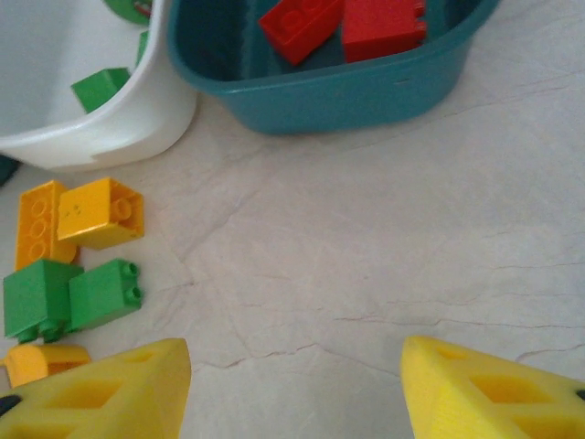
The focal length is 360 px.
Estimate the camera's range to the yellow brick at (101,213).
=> Around 0.212 m.
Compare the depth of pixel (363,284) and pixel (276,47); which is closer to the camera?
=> Pixel (363,284) is in front.
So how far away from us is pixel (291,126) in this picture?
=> I'd say 0.205 m.
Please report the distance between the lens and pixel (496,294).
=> Depth: 0.165 m.
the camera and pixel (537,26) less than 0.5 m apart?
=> yep
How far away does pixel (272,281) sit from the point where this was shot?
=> I'd estimate 0.200 m.
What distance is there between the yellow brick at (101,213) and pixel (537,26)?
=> 0.272 m
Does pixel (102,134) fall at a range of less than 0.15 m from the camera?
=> nope
